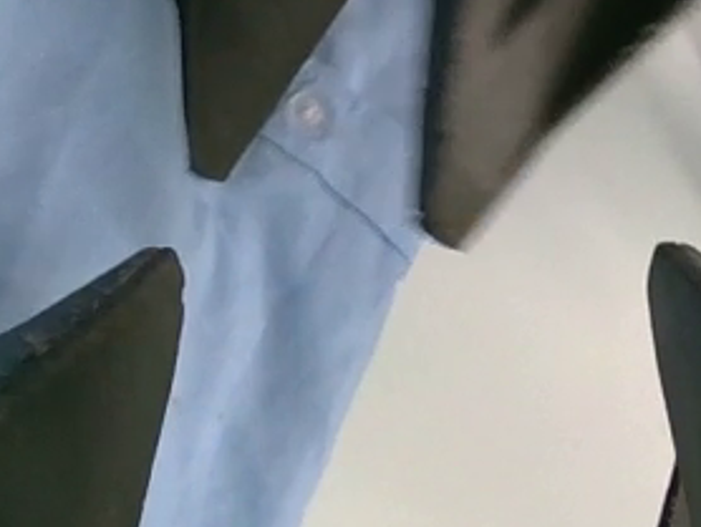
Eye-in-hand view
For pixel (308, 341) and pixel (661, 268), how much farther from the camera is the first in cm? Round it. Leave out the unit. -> 13
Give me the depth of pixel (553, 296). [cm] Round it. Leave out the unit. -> 38
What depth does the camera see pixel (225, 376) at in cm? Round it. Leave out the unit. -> 25
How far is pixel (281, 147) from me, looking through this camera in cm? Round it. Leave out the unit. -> 26
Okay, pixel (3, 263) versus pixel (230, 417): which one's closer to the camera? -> pixel (3, 263)
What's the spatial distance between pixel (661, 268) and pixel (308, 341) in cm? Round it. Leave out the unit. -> 14
